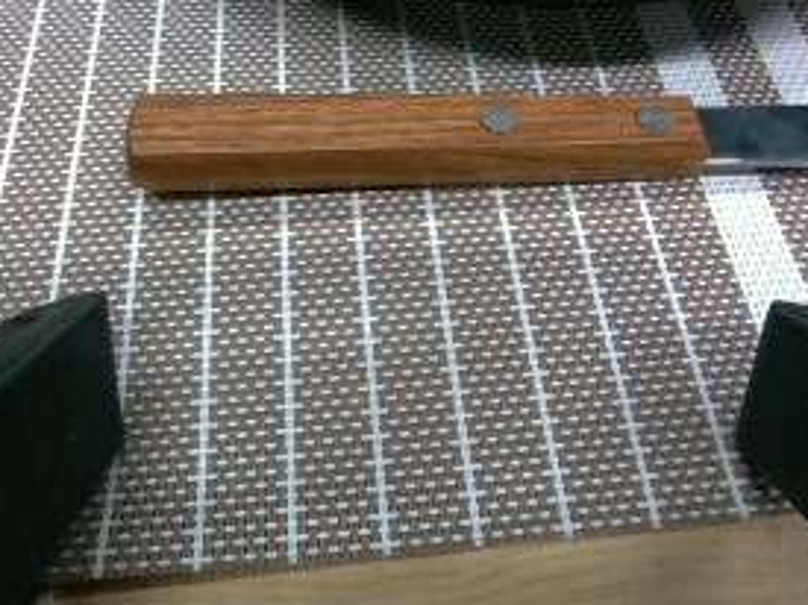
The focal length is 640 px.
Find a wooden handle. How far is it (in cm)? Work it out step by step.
Pixel: (213, 142)
Edges: (127, 142), (703, 142)
Size in the image = 703 − 127 = 576 px
Actual size ≈ 9.8 cm
Distance from the camera = focal length × actual size / size in the image = 640 × 9.8 / 576 = 10.9 cm
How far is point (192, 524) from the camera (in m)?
0.090
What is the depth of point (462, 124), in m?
0.108
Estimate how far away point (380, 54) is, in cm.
13.1
